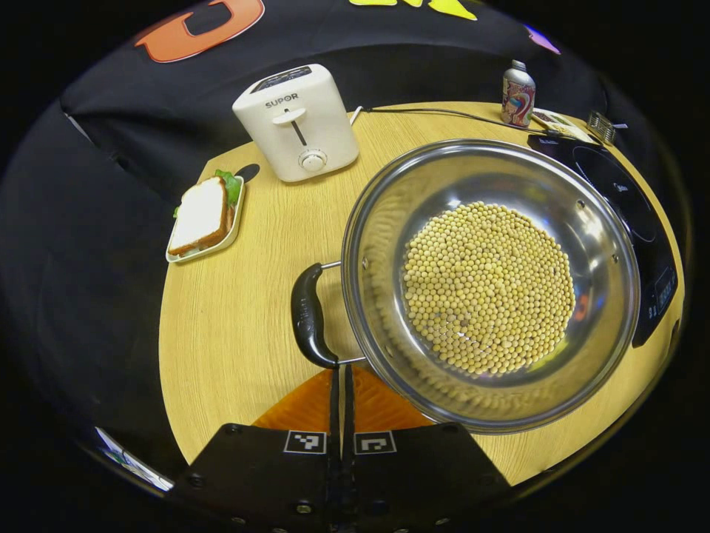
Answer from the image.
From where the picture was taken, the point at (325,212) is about 0.278 meters away.
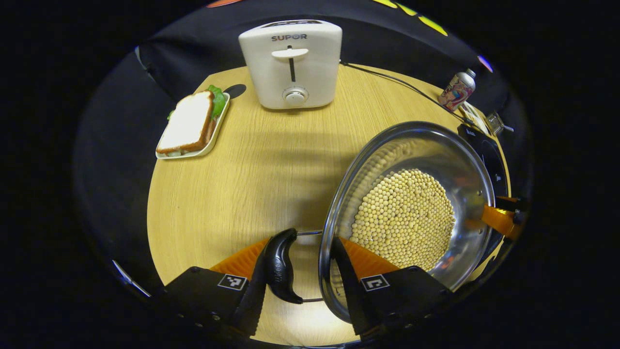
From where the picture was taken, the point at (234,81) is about 0.274 meters away.
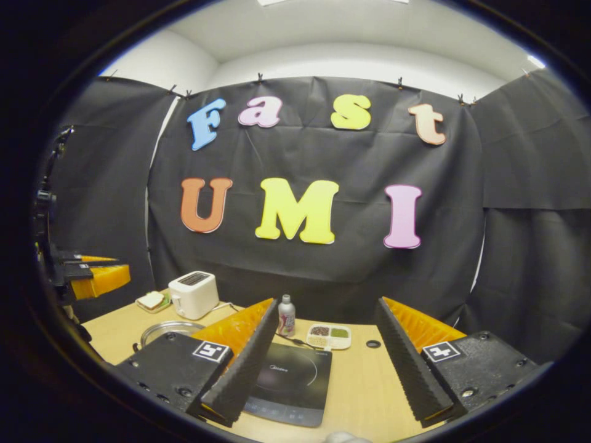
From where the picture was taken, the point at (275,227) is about 0.844 meters away.
